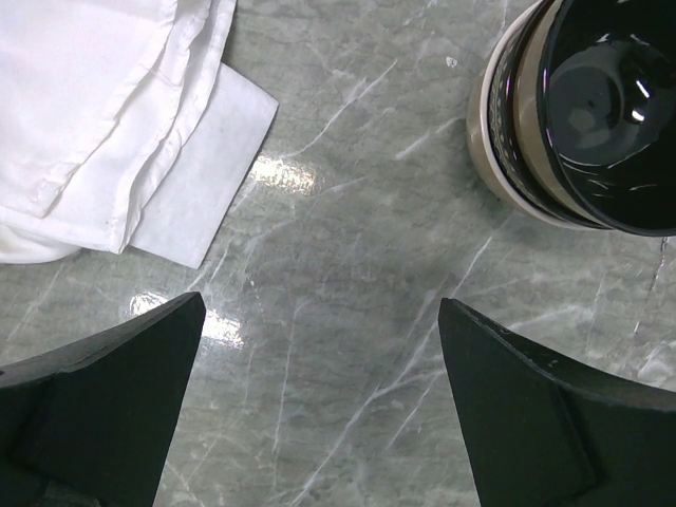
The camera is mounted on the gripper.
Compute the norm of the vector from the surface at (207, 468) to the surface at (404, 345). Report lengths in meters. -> 0.145 meters
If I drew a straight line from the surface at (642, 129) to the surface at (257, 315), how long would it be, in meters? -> 0.223 meters
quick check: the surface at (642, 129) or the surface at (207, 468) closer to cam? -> the surface at (642, 129)
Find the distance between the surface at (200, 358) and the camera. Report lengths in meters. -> 0.249 meters
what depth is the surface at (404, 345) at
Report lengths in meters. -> 0.262 meters
